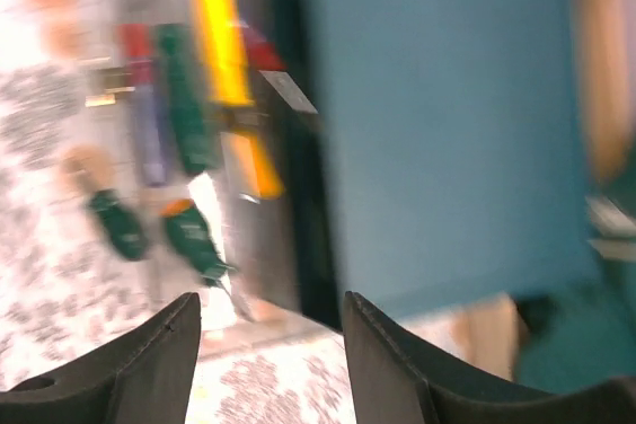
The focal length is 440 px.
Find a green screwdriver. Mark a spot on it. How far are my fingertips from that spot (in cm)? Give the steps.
Where the fingertips would meet: at (271, 302), depth ≈ 14.9 cm
Green screwdriver: at (121, 223), depth ≈ 34.6 cm
Ahead = object depth - fingertip depth = 34.6 - 14.9 = 19.7 cm
Right of the fingertips ≈ -11.9 cm
Down from the fingertips ≈ -3.6 cm
Distance = √(ahead² + right² + down²) = √(19.7² + (-11.9)² + (-3.6)²) = 23.3 cm
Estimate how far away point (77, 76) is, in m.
0.355
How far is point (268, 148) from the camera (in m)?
0.312
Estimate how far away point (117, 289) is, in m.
0.372
